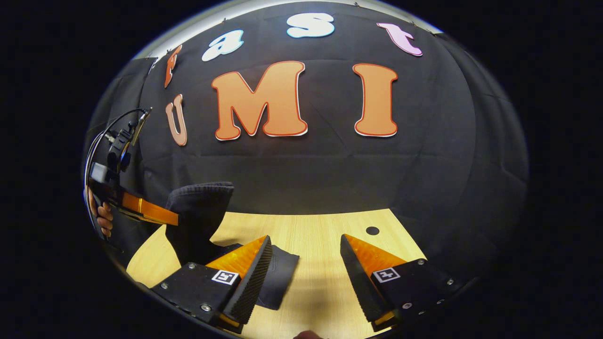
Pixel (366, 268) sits 3.2 in from the camera.
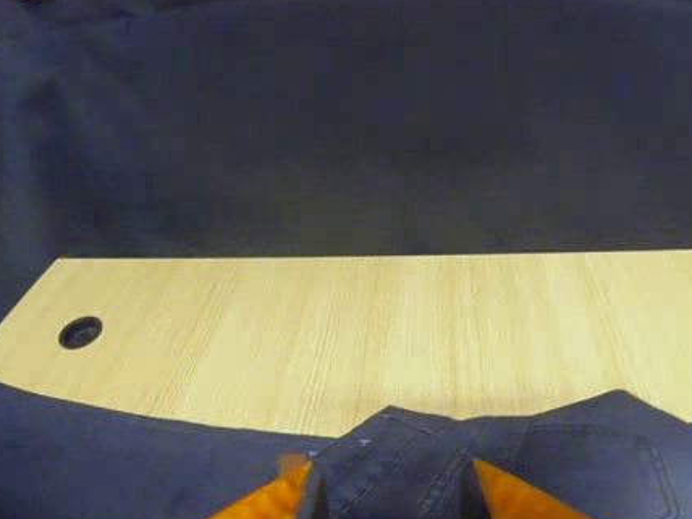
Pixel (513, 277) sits 20.5 in from the camera.
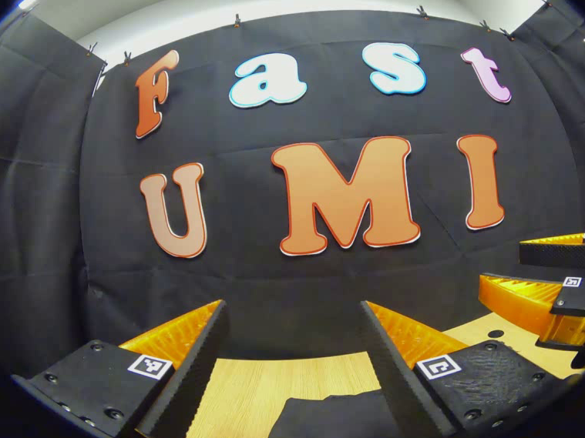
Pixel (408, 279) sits 22.0 in from the camera.
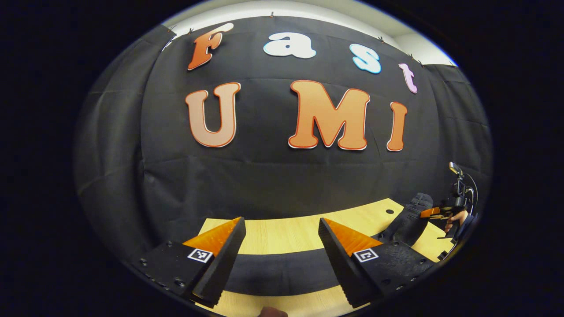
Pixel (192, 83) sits 16.8 in from the camera.
